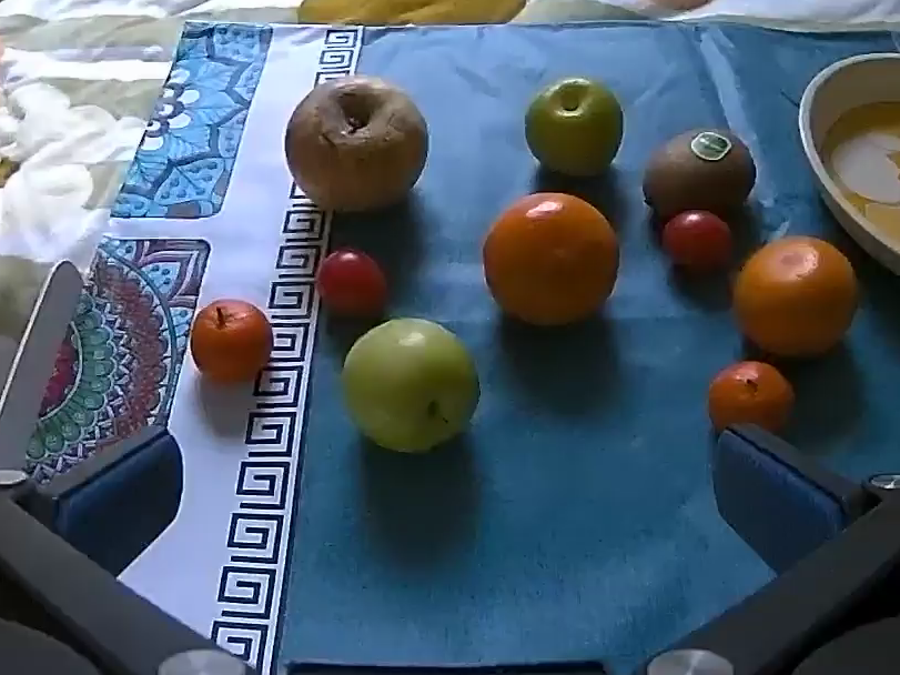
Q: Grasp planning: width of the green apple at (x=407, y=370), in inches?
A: Just about 2.1 in.
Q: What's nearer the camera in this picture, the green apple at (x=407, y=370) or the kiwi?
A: It looks like the green apple is nearer.
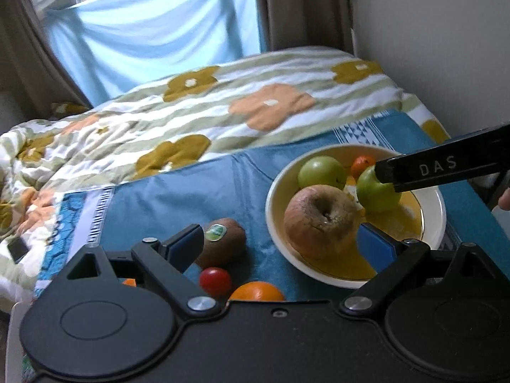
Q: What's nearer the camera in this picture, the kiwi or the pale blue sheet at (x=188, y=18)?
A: It looks like the kiwi is nearer.
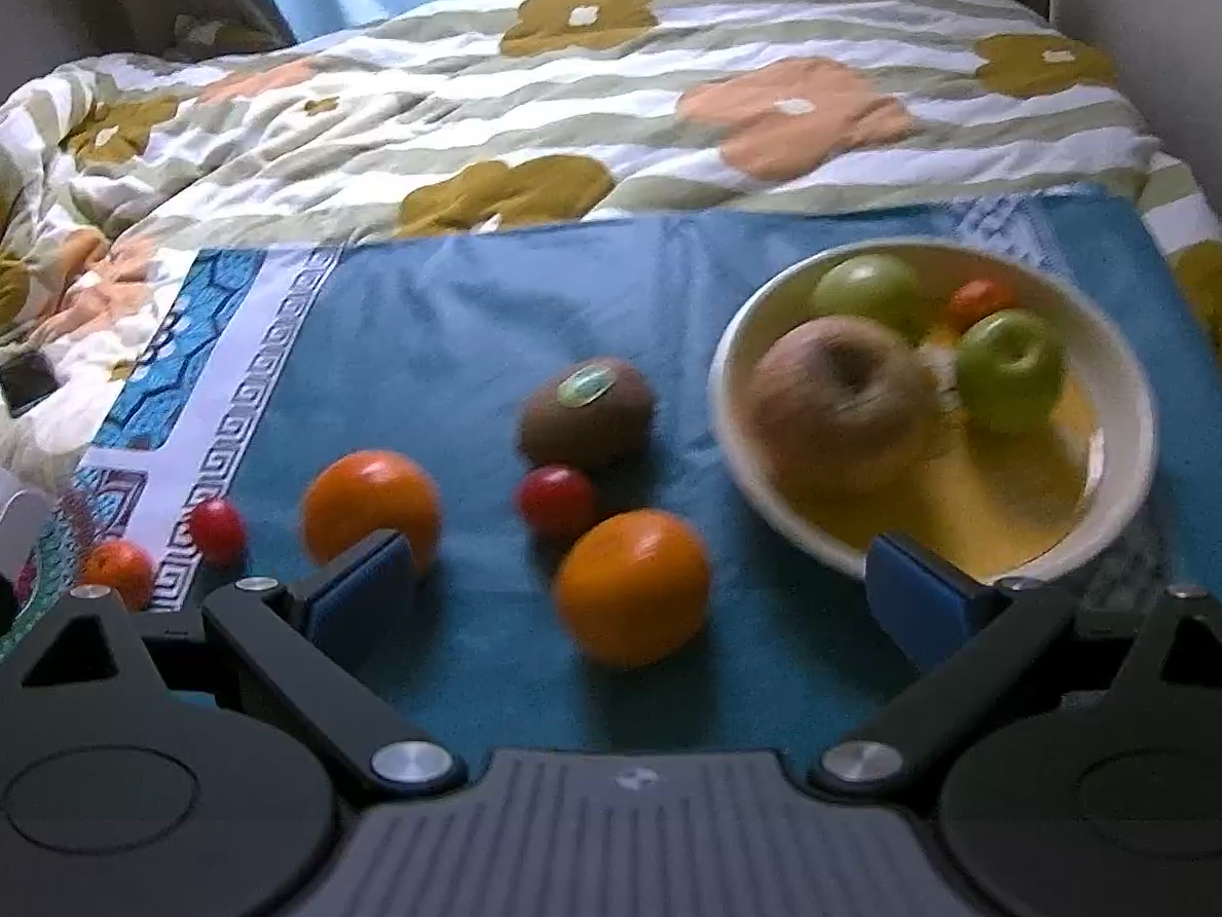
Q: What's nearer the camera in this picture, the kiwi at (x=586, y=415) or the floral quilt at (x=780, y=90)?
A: It looks like the kiwi is nearer.
